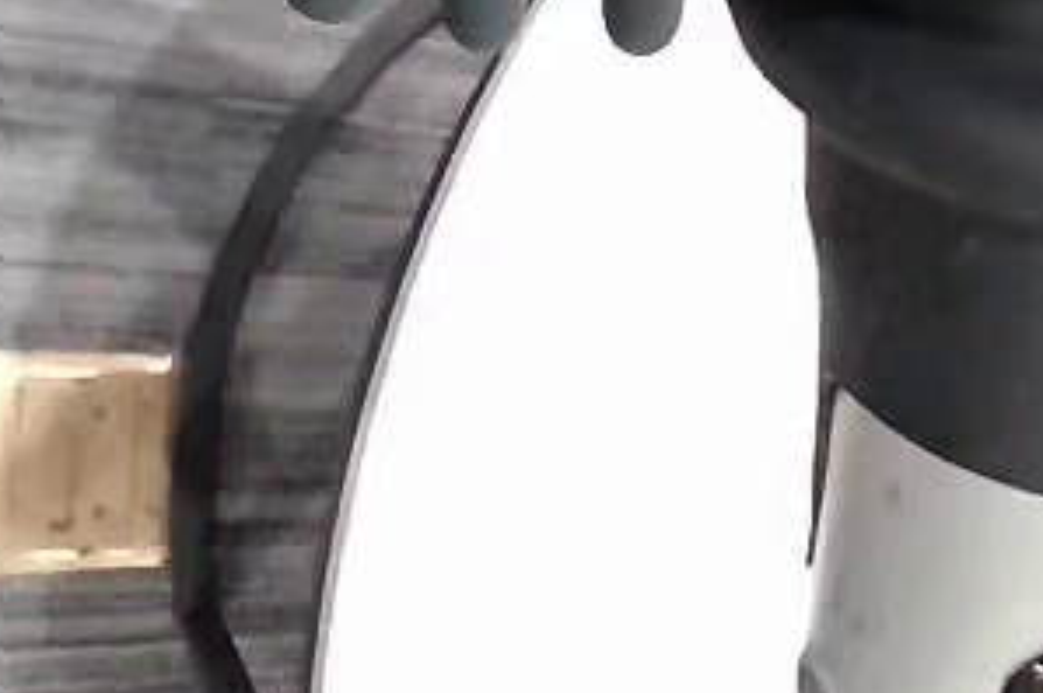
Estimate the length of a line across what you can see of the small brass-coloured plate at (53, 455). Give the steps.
True span ≈ 11.8 cm
Edge pixels: (51, 571), (56, 354)
Apparent span = √((56 − 51)² + (571 − 354)²) = 217 px
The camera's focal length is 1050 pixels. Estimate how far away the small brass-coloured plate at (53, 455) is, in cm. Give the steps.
Depth = focal length × true span ÷ apparent span = 1050 × 11.8 ÷ 217 = 57.1 cm
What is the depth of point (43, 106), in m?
0.557
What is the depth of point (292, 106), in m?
0.603
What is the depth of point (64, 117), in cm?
56.1
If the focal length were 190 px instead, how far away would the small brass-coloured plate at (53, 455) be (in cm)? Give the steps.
Depth = focal length × true span ÷ apparent span = 190 × 11.8 ÷ 217 = 10.3 cm
